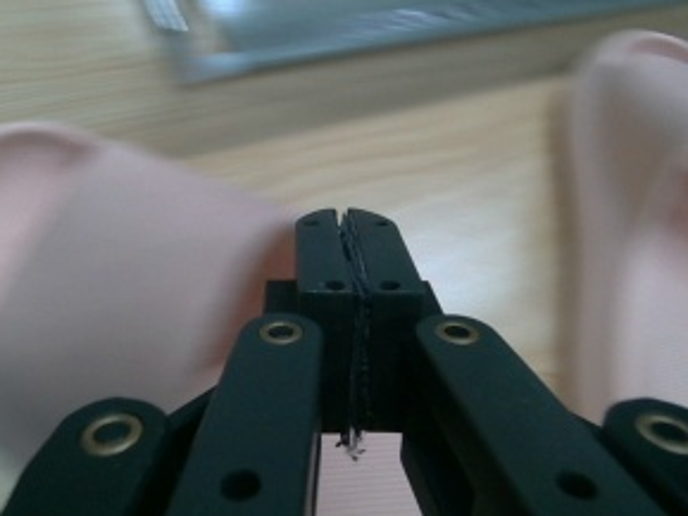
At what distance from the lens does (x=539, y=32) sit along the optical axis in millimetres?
345

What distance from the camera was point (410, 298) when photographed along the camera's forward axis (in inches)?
3.31

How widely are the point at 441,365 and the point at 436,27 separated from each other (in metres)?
0.29

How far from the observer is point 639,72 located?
0.26 m

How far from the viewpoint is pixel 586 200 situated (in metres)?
0.26

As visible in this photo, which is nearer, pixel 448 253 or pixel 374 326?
pixel 374 326

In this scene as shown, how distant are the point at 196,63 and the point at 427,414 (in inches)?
9.25

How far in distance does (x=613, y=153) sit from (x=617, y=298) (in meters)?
0.07

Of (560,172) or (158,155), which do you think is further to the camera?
(560,172)

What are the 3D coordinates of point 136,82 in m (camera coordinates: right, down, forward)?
(-0.101, -0.086, 0.246)

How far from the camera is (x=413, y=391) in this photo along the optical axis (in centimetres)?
8.1

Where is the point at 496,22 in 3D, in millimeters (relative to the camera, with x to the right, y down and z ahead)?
(94, -146, 327)

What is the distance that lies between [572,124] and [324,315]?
0.25m

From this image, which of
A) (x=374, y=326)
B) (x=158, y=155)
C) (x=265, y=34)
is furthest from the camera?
(x=265, y=34)

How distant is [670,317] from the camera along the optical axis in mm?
221

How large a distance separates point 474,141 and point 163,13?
0.591ft

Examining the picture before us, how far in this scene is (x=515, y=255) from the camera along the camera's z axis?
25.3 cm

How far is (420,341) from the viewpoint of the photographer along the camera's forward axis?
0.248ft

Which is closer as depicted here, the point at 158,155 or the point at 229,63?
the point at 158,155

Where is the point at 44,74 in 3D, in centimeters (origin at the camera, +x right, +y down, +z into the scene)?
(-14.2, -8.7, 23.5)

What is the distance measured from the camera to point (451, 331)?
8.0cm

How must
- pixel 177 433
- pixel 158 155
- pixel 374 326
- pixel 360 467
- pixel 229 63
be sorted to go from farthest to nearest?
1. pixel 229 63
2. pixel 158 155
3. pixel 360 467
4. pixel 374 326
5. pixel 177 433

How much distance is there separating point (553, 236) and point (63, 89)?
248 mm
